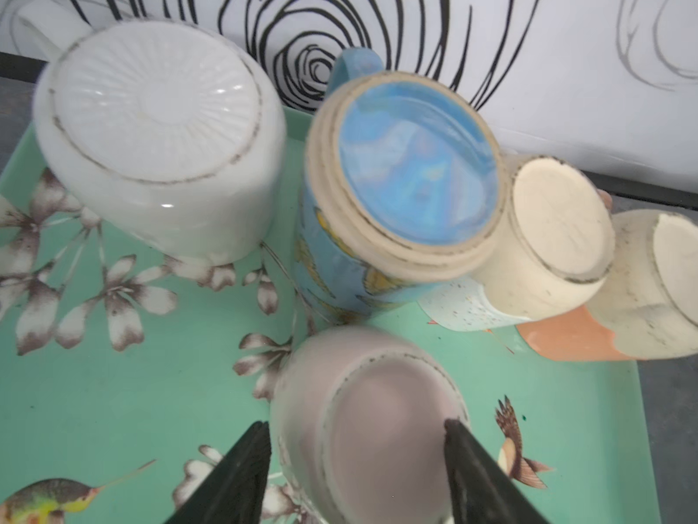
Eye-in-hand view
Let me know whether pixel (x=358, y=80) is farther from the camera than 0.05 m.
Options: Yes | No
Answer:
Yes
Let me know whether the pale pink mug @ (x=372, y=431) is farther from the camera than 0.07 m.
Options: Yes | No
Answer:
Yes
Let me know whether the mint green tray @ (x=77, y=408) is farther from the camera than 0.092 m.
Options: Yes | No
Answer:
Yes
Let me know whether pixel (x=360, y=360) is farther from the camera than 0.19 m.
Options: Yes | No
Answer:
No
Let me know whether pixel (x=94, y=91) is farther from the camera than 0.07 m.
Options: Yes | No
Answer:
Yes
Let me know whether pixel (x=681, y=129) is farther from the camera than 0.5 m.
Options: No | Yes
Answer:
No
